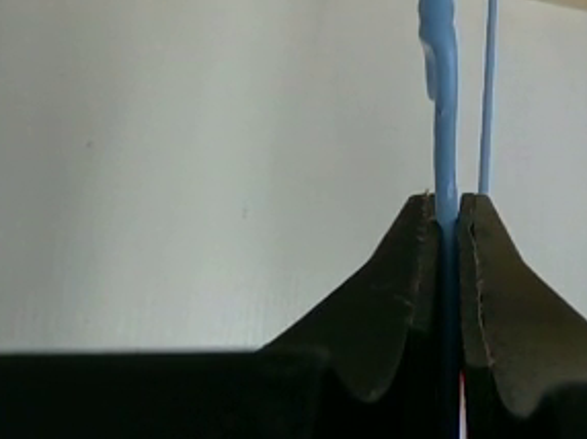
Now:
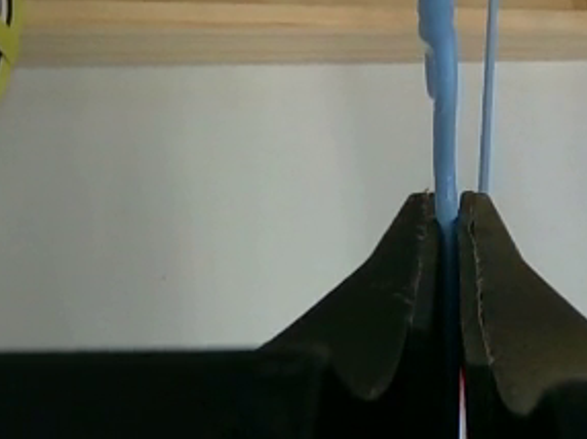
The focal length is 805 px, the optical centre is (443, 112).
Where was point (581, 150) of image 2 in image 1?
[543, 96]
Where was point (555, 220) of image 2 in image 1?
[504, 162]
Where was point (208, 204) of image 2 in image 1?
[150, 74]
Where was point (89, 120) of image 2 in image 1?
out of view
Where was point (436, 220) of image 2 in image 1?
on the gripper
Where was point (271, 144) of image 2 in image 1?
[230, 23]
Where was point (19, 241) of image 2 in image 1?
out of view
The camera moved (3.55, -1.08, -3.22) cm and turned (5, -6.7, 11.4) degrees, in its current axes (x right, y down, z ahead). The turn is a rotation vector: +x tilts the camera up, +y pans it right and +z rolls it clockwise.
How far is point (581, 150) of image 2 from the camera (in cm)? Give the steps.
In image 1: (543, 96)
Lens distortion: small
Without the rotation = (543, 96) rotated by (-5, 6.7, -11.4) degrees = (642, 137)
Parallax in x = 642 − 581 = 61 px
Pixels from centre = 642 − 443 = 199 px
Depth = (focal length × move right − pixels from centre × move ahead) ÷ parallax = (805 × 3.55 − 199 × (-3.22)) ÷ 61 = (2857.75 − (-640.78)) ÷ 61 = 3498.53 ÷ 61 = 57.4 cm
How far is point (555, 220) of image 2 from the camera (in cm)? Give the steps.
In image 1: (504, 162)
Lens distortion: small
Without the rotation = (504, 162) rotated by (-5, 6.7, -11.4) degrees = (616, 211)
Parallax in x = 616 − 555 = 61 px
Pixels from centre = 616 − 443 = 173 px
Depth = (focal length × move right − pixels from centre × move ahead) ÷ parallax = (805 × 3.55 − 173 × (-3.22)) ÷ 61 = (2857.75 − (-557.06)) ÷ 61 = 3414.81 ÷ 61 = 56.0 cm
